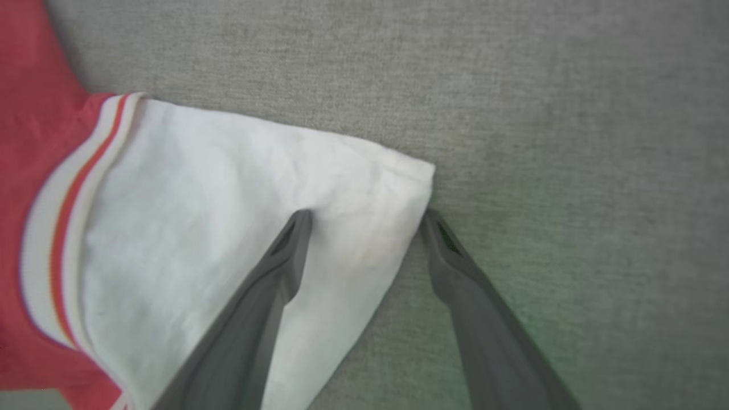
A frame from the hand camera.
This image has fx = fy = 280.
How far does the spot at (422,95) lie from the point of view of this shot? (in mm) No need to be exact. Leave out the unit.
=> 98
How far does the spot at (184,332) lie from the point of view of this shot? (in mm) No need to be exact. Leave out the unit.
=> 107
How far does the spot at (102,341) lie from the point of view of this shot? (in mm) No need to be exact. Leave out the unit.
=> 107
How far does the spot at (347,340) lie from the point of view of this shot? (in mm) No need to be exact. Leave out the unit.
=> 101
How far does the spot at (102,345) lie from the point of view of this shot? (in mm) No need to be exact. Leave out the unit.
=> 107
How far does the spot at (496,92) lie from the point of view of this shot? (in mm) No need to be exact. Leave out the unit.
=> 94
